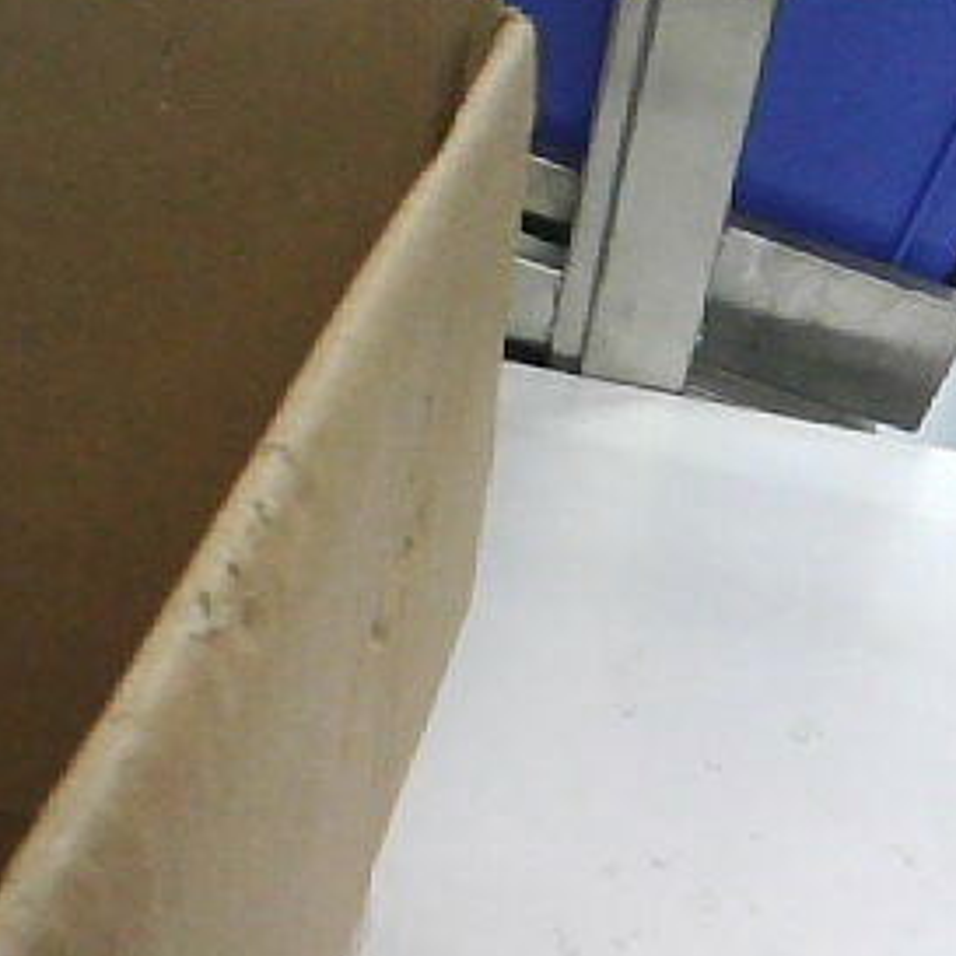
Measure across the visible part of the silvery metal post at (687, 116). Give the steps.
Real size ≈ 5.8 cm
Endpoints: (600, 95), (743, 130)
Apparent size = √((743 - 600)² + (130 - 95)²) = 147 px
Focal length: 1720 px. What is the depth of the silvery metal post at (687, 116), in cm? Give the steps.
Depth = focal length × real size / apparent size = 1720 × 5.8 / 147 = 67.9 cm
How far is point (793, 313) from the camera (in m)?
0.768
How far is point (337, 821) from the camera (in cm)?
26.8
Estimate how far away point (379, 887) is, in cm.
51.8
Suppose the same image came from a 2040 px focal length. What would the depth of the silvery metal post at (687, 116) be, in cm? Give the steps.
Depth = focal length × real size / apparent size = 2040 × 5.8 / 147 = 80.5 cm
